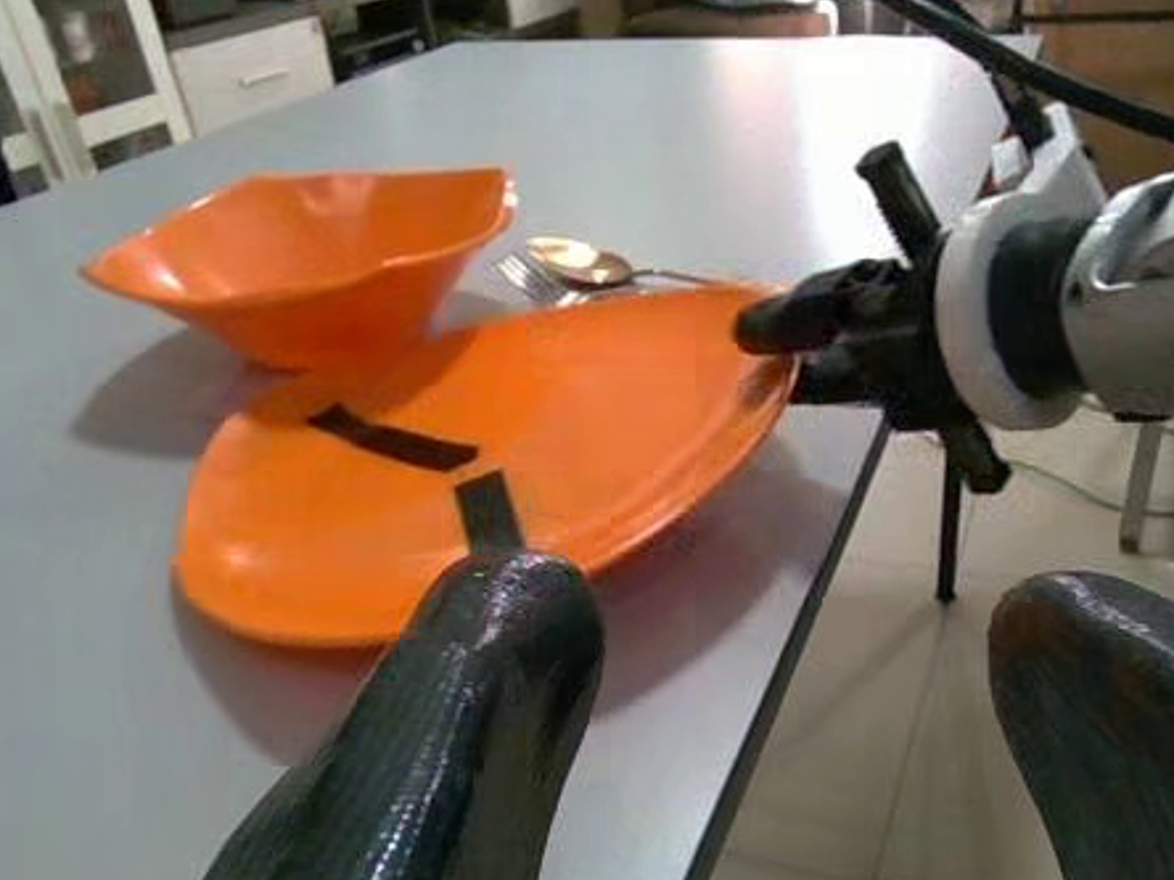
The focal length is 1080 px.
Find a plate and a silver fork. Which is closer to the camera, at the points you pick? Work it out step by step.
Plate: pixel (556, 432), depth ≈ 39.7 cm
Silver fork: pixel (516, 268), depth ≈ 55.9 cm
Depths: 39.7 < 55.9
Answer: plate
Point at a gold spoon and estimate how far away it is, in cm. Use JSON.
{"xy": [580, 262], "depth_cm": 54.4}
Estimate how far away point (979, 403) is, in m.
0.290
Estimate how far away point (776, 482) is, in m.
0.370
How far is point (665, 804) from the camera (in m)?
0.259
